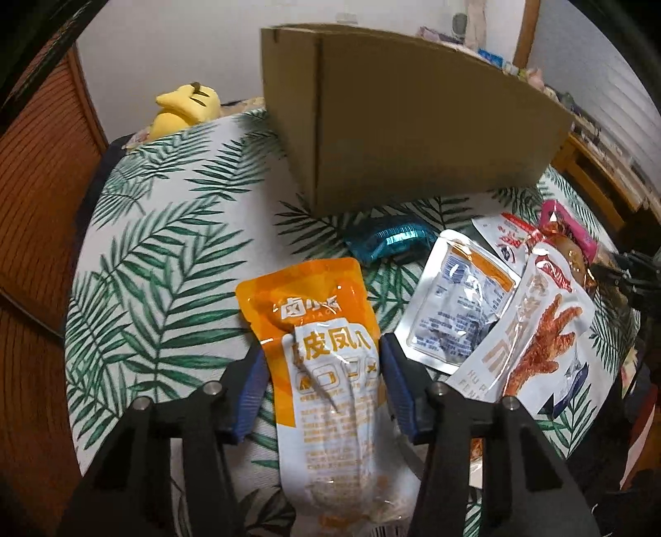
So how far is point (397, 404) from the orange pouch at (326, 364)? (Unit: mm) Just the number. 35
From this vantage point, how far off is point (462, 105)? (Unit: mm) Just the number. 116
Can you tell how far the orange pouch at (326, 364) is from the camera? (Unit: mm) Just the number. 103
